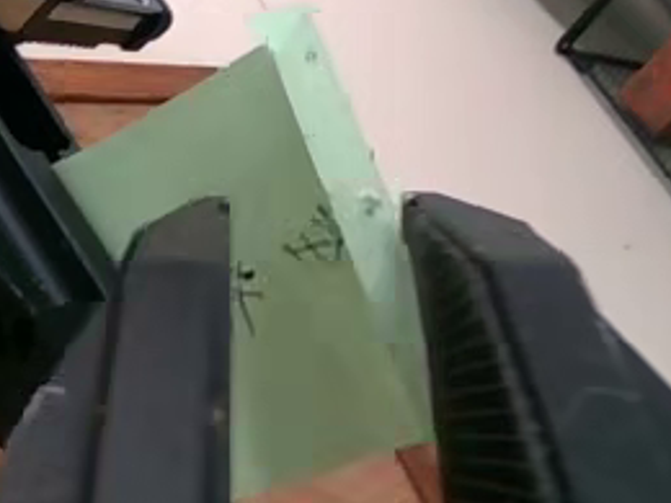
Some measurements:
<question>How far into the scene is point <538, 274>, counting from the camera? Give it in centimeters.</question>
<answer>around 7.9 cm</answer>
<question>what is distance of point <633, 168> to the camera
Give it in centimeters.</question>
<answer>around 51.0 cm</answer>
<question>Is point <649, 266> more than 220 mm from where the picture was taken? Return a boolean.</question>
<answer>true</answer>
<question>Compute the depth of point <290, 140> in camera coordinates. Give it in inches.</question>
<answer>around 4.3 in</answer>
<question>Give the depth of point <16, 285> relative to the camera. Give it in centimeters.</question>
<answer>around 11.7 cm</answer>
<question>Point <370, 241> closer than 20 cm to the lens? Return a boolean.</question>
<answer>true</answer>
